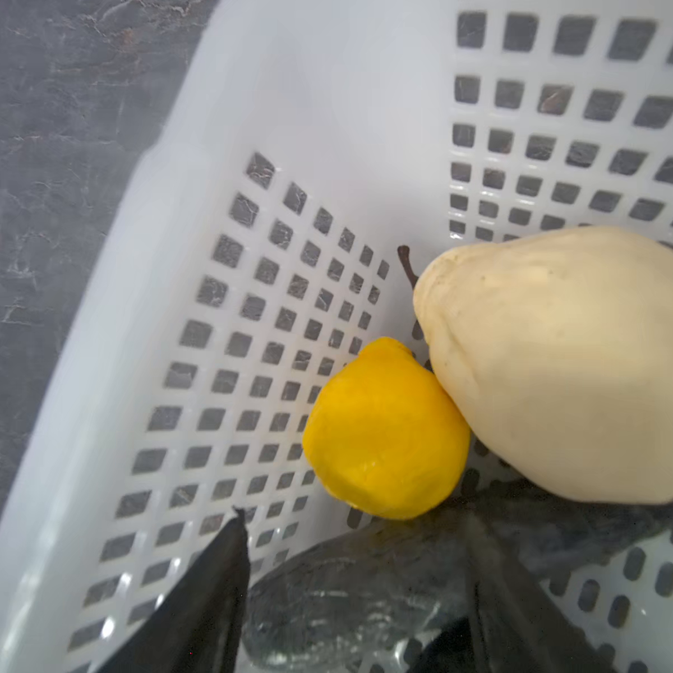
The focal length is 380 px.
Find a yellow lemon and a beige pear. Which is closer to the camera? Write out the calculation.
Yellow lemon: at (388, 428), depth: about 11.2 cm
Beige pear: at (590, 344), depth: about 8.1 cm
Depths: 8.1 < 11.2
Closer to the camera: beige pear
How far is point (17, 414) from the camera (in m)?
0.236
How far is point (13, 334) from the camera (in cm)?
24.8
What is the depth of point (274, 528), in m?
0.143
